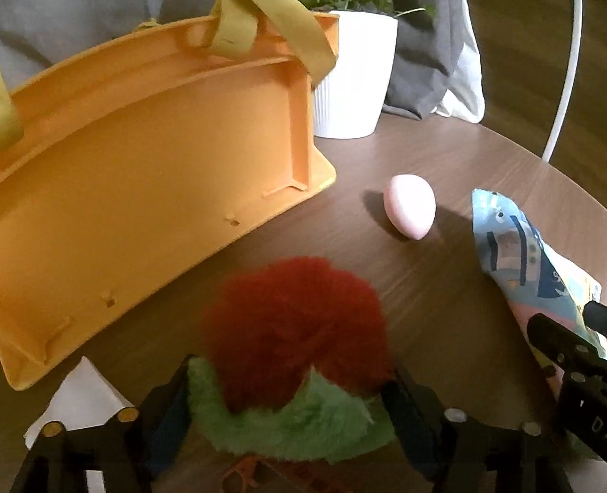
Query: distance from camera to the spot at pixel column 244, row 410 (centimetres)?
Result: Approx. 7.8 cm
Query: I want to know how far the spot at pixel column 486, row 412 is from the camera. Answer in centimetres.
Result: Approx. 10.9 cm
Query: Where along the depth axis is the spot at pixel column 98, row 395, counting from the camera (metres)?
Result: Approx. 0.107 m
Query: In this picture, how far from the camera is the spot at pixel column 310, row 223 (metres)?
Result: Approx. 0.208 m
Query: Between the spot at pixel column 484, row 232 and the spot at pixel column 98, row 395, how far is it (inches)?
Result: Approx. 9.7 in
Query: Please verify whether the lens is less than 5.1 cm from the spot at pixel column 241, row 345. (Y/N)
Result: N
